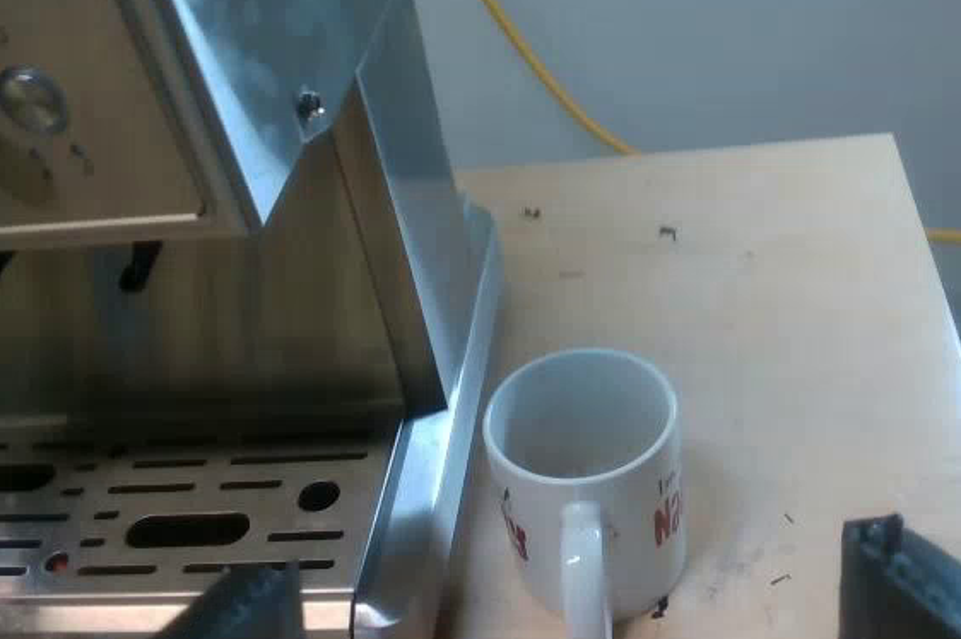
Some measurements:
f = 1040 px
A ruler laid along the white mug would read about 120 mm.
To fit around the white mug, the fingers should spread 75 mm.
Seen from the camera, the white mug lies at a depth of 475 mm.
